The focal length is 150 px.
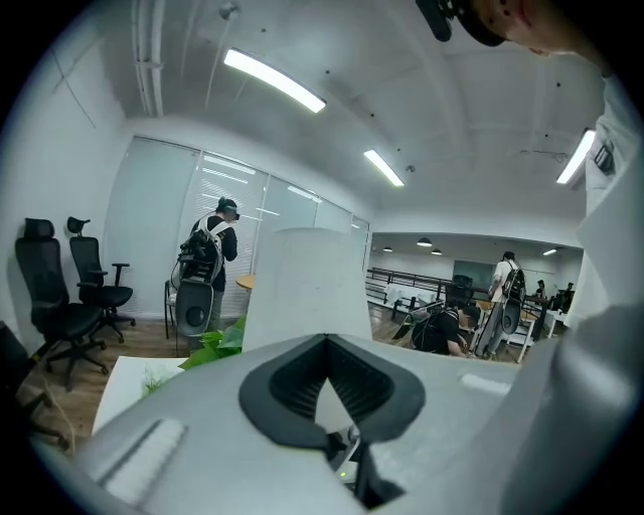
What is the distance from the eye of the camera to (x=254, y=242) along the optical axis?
6.945 feet

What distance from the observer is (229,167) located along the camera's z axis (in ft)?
5.703

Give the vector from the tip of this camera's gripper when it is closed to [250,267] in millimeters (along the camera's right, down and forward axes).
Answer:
(-1091, 70, 2000)

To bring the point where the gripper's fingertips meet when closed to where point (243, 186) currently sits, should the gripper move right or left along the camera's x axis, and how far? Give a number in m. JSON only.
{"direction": "left", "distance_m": 1.159}

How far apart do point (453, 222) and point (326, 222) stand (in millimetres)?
2745

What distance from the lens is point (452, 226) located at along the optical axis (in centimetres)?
264.6

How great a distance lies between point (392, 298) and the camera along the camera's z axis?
2760 millimetres

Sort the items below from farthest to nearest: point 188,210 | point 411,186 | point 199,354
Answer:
point 411,186
point 188,210
point 199,354

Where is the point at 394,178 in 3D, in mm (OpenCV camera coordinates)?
(1301, -1464, 2426)

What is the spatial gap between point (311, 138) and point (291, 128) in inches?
15.79

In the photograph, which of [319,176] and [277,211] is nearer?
[277,211]

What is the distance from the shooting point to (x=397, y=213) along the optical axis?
351.2 centimetres

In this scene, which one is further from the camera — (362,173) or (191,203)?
(362,173)

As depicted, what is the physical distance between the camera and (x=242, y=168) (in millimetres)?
1844

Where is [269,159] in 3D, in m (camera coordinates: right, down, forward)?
(-0.848, -1.558, 2.052)

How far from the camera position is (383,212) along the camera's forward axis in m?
3.767

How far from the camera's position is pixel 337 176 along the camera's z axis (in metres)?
2.986

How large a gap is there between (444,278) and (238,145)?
5.202m

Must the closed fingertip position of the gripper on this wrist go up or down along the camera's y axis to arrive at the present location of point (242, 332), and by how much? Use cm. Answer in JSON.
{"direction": "down", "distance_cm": 10.4}

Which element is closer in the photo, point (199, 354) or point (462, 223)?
point (199, 354)

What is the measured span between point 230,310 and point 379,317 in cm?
285.0

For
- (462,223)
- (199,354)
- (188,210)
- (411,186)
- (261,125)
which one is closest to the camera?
(199,354)

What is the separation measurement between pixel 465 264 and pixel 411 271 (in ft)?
4.902

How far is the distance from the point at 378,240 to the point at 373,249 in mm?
329

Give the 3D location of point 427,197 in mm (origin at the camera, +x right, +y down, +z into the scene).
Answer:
(2428, -1434, 3011)

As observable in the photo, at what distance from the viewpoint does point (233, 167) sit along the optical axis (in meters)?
1.772

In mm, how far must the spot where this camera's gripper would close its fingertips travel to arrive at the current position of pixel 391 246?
4752
